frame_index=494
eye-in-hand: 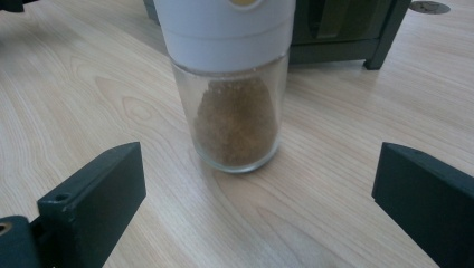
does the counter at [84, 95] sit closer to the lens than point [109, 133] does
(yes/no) no
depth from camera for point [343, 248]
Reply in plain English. 4.8 inches or so.
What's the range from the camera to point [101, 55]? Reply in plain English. It's 10.8 inches away.
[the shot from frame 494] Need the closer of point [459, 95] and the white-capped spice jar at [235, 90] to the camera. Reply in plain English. Looks like the white-capped spice jar at [235, 90].
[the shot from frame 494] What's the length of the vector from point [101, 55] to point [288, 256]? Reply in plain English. roughly 11.1 inches
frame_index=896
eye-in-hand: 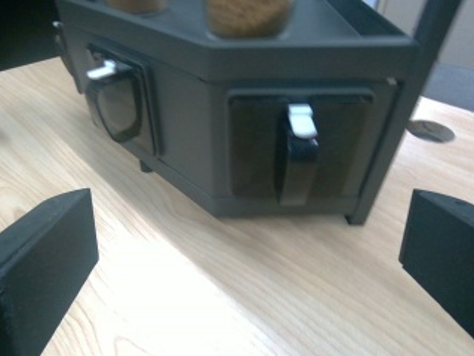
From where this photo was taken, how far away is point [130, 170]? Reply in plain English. I'd say 11.5 inches.
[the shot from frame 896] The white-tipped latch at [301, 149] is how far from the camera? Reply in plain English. 6.6 inches from the camera.
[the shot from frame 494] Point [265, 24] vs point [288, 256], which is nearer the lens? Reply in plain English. The nearer one is point [265, 24].
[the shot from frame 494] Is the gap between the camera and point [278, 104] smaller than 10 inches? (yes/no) yes
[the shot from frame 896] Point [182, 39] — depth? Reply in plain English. Looks like 6.9 inches.
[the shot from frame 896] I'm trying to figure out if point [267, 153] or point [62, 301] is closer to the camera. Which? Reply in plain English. It's point [62, 301].
